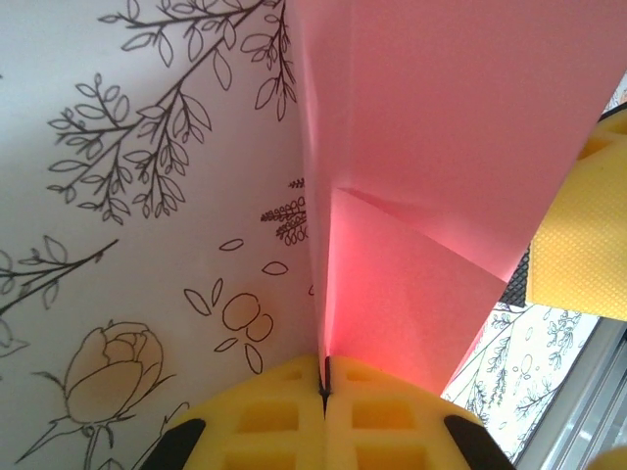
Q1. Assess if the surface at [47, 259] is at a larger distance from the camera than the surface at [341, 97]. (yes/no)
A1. no

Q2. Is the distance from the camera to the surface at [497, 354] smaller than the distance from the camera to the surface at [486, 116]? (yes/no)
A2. no

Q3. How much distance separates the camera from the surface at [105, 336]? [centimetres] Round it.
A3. approx. 7 cm

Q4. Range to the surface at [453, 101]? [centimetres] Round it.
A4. approx. 9 cm

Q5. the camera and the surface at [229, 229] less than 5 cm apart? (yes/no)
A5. no

